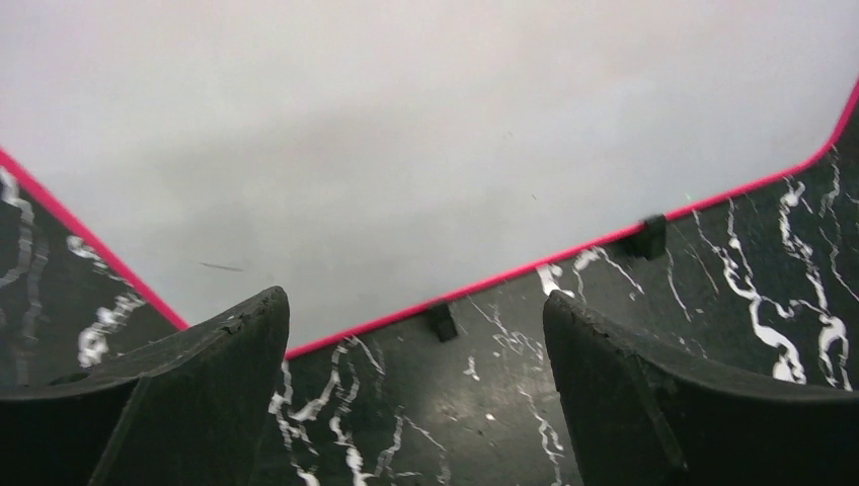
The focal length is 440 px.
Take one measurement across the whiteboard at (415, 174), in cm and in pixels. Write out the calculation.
Actual size ~ 39.5 cm
Edge pixels: (33, 174), (769, 174)
Size in the image = 769 - 33 = 736 px
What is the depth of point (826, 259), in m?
0.317
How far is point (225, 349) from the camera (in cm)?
10.2
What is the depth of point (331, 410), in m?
0.299
